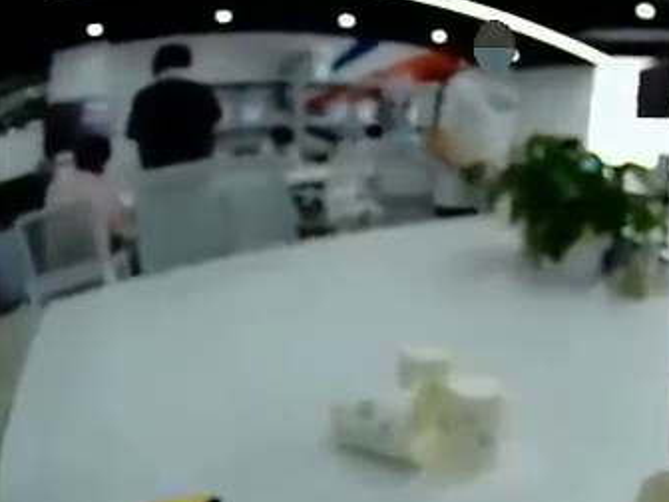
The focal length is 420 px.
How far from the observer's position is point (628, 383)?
1.393 ft

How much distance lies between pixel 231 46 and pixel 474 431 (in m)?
5.284

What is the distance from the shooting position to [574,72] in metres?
5.233

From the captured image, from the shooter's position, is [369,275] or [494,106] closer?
[369,275]

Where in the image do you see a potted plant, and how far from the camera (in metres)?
(570, 190), 0.687 metres

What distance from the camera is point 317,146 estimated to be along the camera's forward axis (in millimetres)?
5261

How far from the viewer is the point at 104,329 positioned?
0.719 metres

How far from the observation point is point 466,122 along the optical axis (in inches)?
62.49

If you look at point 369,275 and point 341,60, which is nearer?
point 369,275

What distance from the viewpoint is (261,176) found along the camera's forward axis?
3.897ft

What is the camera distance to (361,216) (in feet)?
9.079

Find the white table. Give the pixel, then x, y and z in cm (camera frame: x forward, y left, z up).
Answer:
(271, 349), at (60.0, 9.4, -13.8)

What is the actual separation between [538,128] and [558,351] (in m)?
6.487

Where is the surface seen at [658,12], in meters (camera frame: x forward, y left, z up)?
(3.175, -3.245, 2.923)

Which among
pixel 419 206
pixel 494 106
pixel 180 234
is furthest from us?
pixel 419 206

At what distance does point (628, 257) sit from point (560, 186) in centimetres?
22.7

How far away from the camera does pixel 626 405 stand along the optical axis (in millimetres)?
384

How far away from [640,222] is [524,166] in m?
0.260

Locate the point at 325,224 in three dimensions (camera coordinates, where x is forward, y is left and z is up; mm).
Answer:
(2832, 62, 178)
